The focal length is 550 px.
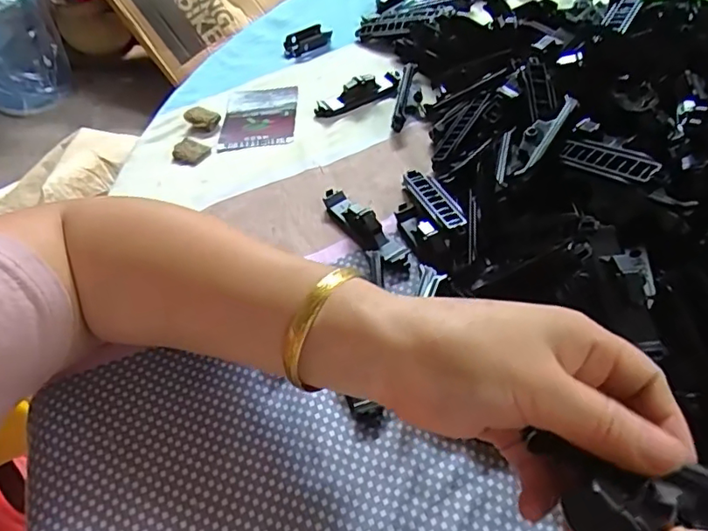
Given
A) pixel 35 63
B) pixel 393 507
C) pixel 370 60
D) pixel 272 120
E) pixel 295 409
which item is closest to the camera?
pixel 393 507

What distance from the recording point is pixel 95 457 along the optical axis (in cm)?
28.0

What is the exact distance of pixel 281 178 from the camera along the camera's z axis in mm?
408

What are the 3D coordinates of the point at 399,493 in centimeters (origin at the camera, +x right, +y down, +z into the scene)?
(2.1, 10.8, 26.1)

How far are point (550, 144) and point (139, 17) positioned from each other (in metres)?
2.002

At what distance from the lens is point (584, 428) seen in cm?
18.9

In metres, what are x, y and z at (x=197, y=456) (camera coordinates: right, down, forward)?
(-0.079, 0.097, 0.280)

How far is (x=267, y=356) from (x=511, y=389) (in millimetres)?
111

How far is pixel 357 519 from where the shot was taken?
0.844 ft

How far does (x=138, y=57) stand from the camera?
2207mm

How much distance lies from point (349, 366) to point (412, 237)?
6.45 inches

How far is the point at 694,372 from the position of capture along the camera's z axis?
25.9 centimetres

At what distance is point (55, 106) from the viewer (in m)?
2.076

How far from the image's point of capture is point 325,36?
54.8 cm

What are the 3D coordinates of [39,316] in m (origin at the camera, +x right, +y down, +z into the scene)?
(-0.145, 0.024, 0.255)

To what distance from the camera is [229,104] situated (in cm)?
48.0

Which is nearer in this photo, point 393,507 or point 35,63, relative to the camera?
point 393,507

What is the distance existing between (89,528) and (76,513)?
0.036 feet

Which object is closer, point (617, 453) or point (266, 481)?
point (617, 453)

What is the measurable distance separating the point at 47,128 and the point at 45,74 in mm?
237

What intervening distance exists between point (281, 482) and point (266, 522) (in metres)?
0.019

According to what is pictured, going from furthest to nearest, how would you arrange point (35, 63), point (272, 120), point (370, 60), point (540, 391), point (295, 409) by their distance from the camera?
1. point (35, 63)
2. point (370, 60)
3. point (272, 120)
4. point (295, 409)
5. point (540, 391)

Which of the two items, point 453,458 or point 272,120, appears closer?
point 453,458
